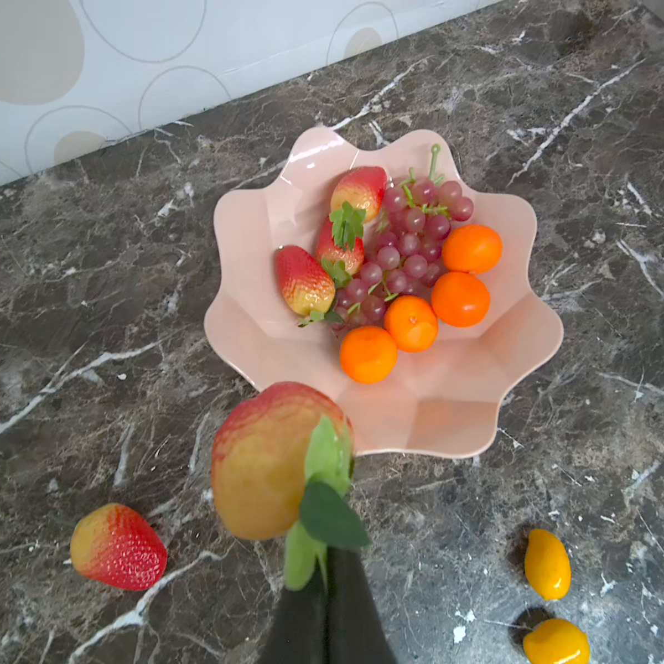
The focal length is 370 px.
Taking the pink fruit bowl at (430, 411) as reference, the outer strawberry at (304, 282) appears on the left side in the photo.
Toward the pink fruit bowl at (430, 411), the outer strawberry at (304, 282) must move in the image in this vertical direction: down.
